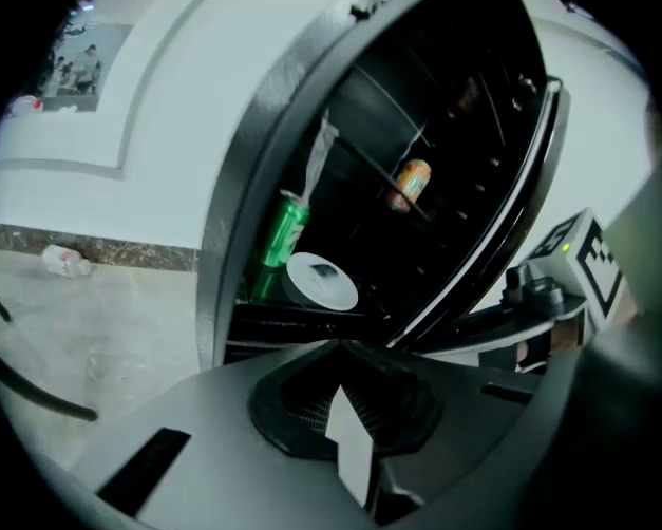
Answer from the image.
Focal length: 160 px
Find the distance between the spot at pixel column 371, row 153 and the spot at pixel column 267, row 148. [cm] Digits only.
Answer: 35.4
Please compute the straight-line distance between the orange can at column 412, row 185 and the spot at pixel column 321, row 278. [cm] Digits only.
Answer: 26.0
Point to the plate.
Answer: column 323, row 282
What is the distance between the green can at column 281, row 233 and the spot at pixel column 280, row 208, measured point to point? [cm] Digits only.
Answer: 3.5
